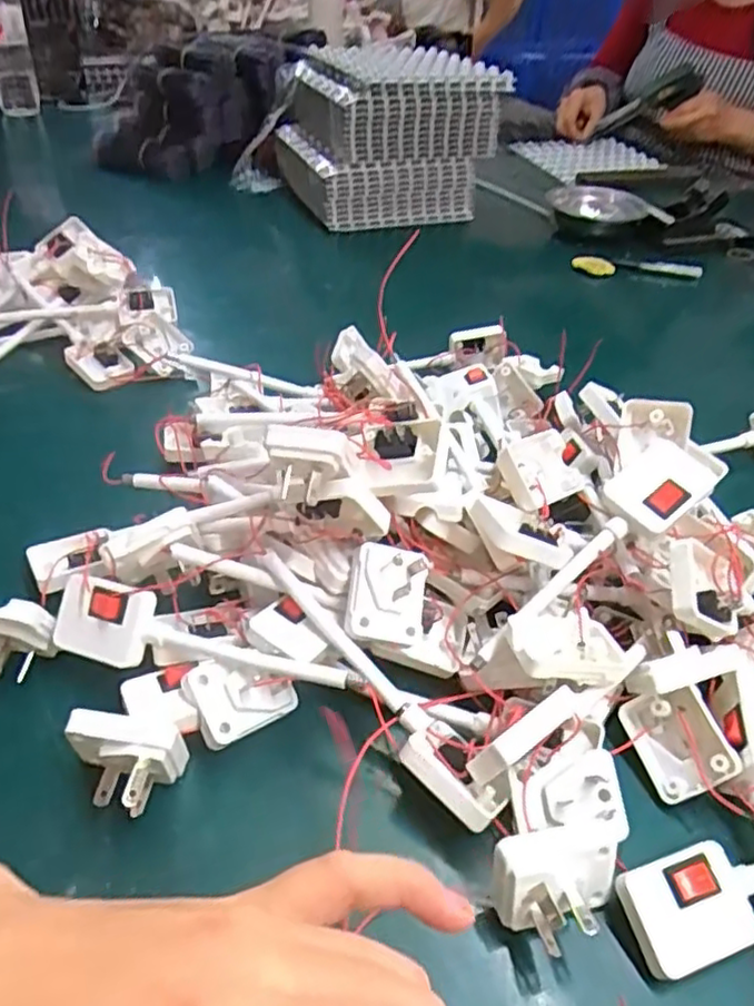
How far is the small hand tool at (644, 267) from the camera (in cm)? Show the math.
Edge pixels: (570, 265), (701, 276)
Real span across the line of sight ≈ 15.1 cm
Span in pixels = sqrt((701 - 570)^2 + (276 - 265)^2) = 131 px
Focal length ≈ 720 px
Distance = focal length * real span / span in pixels = 720 * 15.1 / 131 = 83.0 cm
